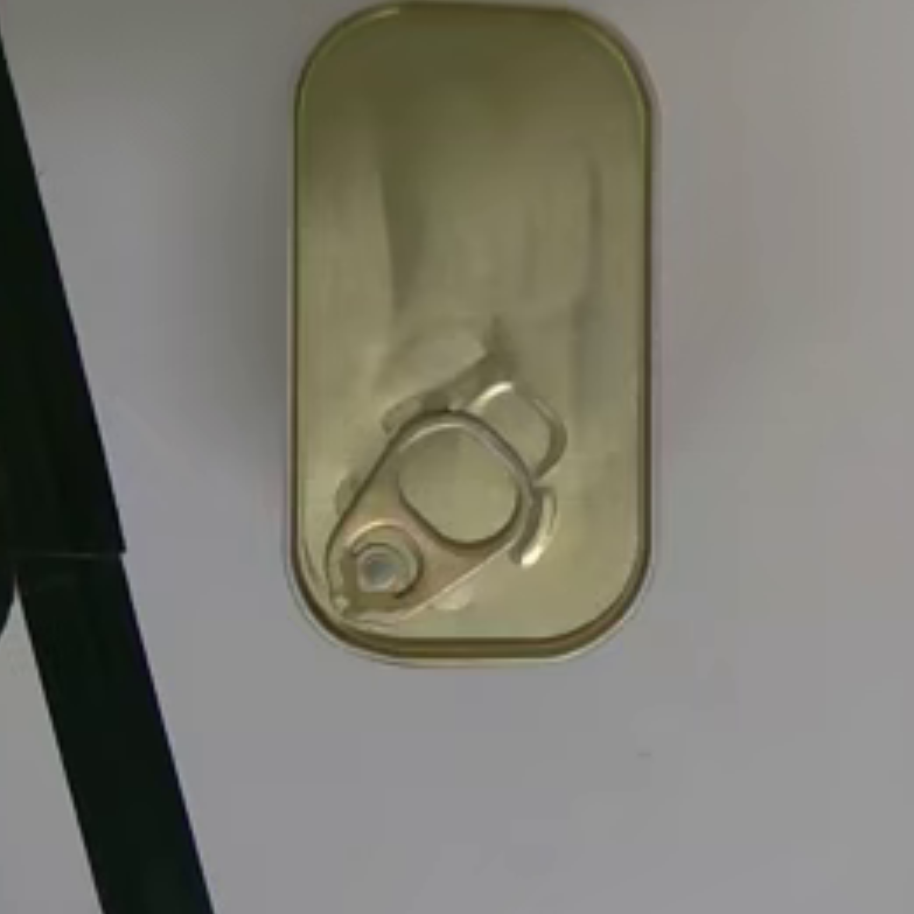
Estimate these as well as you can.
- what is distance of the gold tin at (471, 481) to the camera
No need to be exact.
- About 21 centimeters
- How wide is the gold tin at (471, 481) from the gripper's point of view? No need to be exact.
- About 5 centimeters
